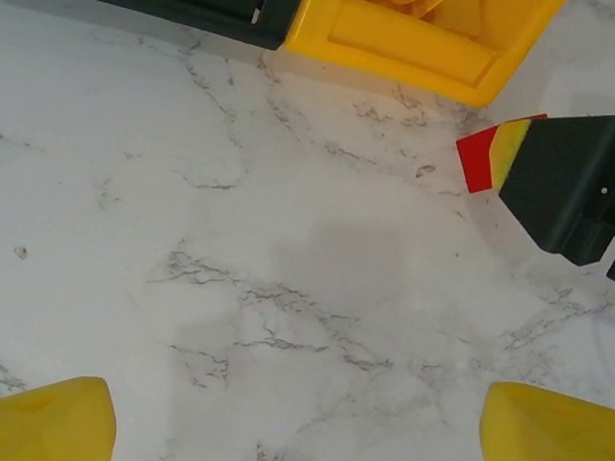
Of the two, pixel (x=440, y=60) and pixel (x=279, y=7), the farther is pixel (x=440, y=60).
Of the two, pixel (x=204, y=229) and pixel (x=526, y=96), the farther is pixel (x=526, y=96).
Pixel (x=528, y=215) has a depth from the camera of 22.5 centimeters.
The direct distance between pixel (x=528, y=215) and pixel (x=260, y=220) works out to 11.7 centimeters.
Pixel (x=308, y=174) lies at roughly 25.4 centimeters from the camera.
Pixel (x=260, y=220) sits 23.9 centimeters from the camera.
